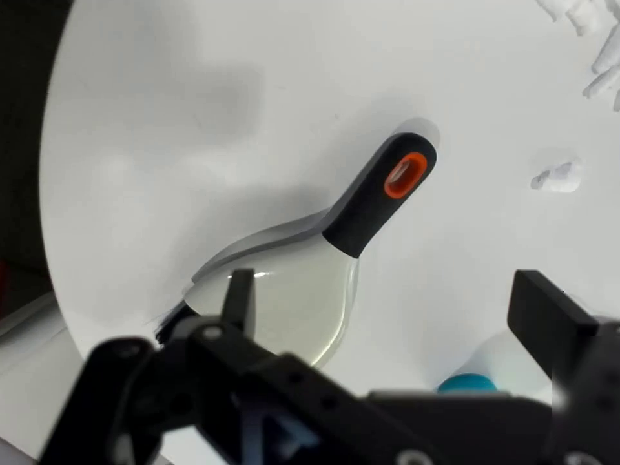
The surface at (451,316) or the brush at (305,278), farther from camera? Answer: The surface at (451,316).
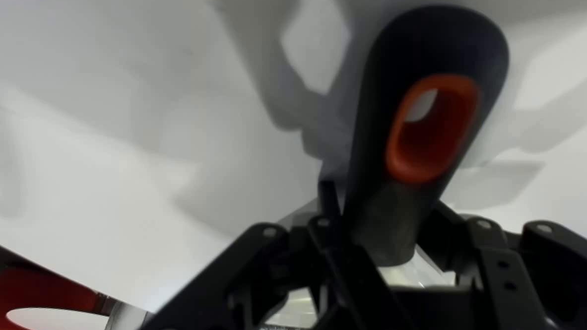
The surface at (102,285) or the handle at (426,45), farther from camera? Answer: The surface at (102,285).
